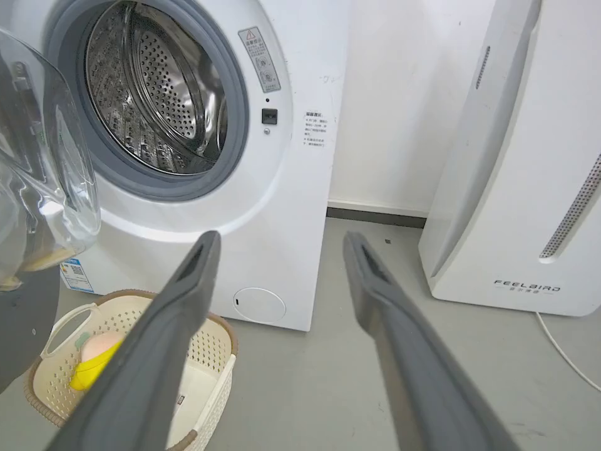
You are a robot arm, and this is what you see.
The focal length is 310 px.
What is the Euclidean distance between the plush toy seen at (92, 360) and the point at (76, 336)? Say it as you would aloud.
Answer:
Fifty-seven millimetres.
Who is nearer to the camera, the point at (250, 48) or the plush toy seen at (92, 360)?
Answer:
The point at (250, 48).
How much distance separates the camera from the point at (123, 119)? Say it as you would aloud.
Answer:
Six hundred fifty-two millimetres.
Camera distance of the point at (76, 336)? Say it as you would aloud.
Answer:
Five hundred four millimetres.
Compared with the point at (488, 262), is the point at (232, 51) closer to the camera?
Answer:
Yep.
